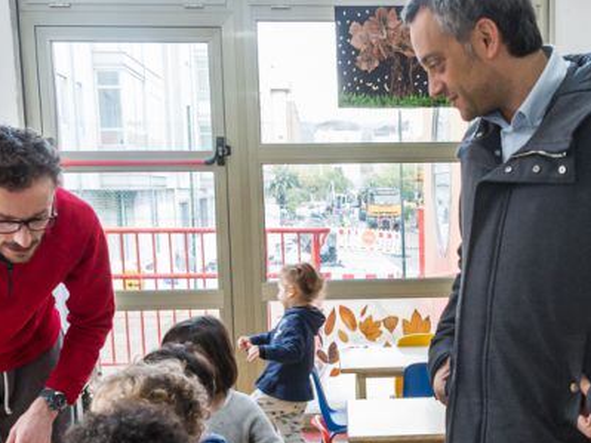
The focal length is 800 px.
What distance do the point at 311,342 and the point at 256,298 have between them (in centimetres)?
96

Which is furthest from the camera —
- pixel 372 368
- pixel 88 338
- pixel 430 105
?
pixel 430 105

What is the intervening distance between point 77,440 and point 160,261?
320 cm

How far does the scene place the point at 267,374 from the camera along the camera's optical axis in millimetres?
3317

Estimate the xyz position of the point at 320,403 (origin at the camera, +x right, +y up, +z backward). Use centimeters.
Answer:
(11, -72, -316)

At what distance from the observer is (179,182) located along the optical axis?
4.24 metres

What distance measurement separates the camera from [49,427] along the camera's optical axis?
6.05 feet

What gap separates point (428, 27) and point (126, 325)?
3.54 metres

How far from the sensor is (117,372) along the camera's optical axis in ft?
5.07

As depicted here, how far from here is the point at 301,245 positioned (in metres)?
4.24

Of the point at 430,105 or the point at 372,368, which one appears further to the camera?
the point at 430,105

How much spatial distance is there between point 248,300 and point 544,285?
312cm

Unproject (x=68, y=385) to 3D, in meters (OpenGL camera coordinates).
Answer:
(-0.50, -0.37, -1.92)

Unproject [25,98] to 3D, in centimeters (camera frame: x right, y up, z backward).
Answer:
(-125, 58, -419)

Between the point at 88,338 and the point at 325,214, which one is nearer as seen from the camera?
the point at 88,338

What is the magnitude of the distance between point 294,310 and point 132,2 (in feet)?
5.81

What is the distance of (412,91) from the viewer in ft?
13.2

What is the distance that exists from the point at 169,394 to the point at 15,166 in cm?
55

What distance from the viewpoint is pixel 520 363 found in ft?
3.84

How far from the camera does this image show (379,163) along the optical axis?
13.6ft

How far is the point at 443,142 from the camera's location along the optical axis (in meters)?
4.08

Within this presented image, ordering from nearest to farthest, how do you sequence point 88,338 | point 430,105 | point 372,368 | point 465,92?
point 465,92 < point 88,338 < point 372,368 < point 430,105

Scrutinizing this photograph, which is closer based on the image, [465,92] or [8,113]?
[465,92]
